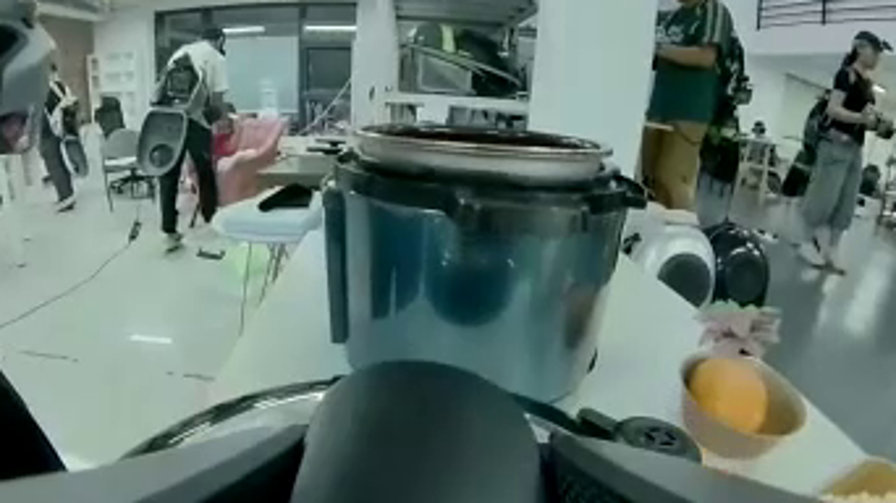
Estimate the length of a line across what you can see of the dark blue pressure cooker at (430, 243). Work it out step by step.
Real span ≈ 21.9 cm
Endpoints: (324, 222), (609, 280)
Span in pixels = √((609 - 324)² + (280 - 222)²) = 291 px
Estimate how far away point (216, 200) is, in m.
2.821
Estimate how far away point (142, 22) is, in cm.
486.3
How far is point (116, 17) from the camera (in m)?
4.750
